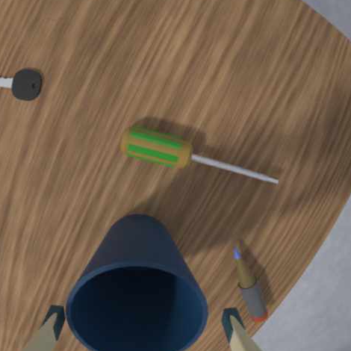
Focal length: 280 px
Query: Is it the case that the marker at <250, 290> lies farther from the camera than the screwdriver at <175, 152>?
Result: Yes.
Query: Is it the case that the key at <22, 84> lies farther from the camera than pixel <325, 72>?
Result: No.
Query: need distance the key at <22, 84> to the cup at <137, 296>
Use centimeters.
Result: Approximately 19.1cm.
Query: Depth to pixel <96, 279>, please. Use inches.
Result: Approximately 7.2in.
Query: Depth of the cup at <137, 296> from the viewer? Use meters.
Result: Approximately 0.202m.
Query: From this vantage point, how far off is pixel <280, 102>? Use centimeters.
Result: Approximately 21.6cm.
